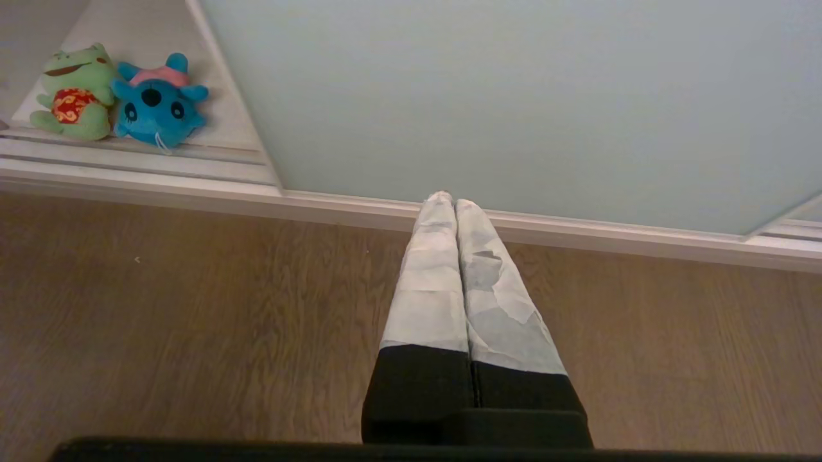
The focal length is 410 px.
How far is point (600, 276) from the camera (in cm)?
82.7
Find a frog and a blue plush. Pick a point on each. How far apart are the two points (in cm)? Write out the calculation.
Frog: pixel (78, 71), depth ≈ 71.6 cm
Blue plush: pixel (161, 117), depth ≈ 69.2 cm
Offset in the image plane ≈ 18.4 cm
Depth offset = 71.6 - 69.2 = 2.4 cm
Straight-line distance = sqrt(offset in the image plane^2 + depth offset^2) = sqrt(18.4^2 + 2.4^2) = 18.6 cm
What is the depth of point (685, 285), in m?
0.838
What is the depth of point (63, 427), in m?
0.625
